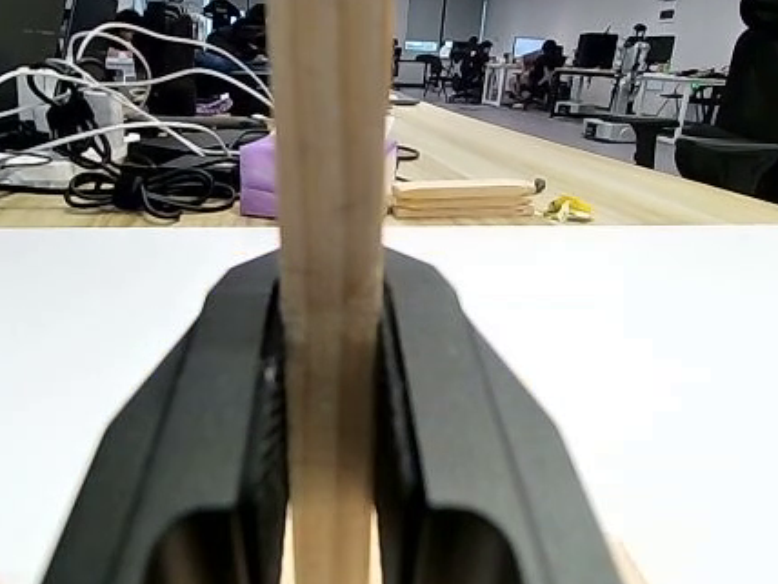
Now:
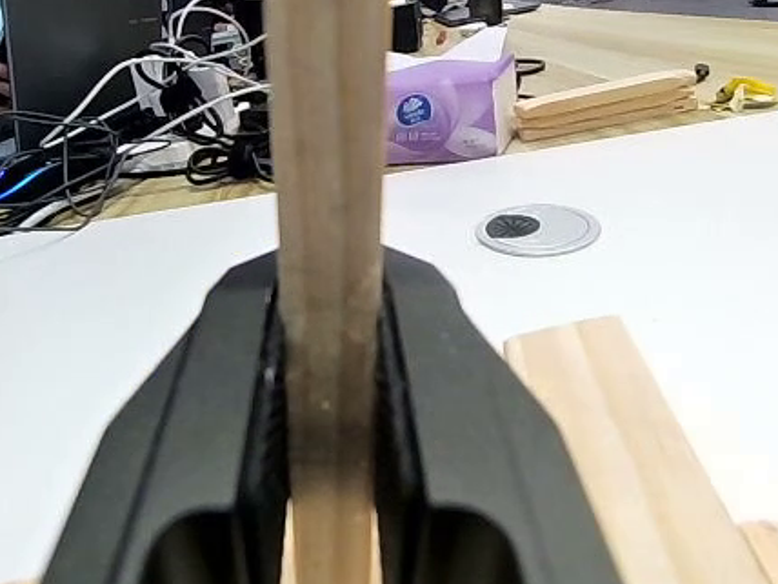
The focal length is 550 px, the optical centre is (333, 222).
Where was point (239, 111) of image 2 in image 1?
[128, 142]
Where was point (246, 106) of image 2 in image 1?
[136, 138]
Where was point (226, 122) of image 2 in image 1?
[114, 151]
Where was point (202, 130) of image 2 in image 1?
[88, 153]
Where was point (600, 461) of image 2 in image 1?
hidden
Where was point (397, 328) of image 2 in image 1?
on the gripper
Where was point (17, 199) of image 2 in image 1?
out of view
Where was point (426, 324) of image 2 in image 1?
on the gripper
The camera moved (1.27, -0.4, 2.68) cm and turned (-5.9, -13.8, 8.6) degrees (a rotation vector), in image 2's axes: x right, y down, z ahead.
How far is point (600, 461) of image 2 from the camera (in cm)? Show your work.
Match in image 1: hidden, so can't triangulate
Depth ≈ 10.2 cm
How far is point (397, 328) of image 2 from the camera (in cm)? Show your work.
Match in image 1: it moves with the camera, so can't triangulate
Depth ≈ 7.0 cm
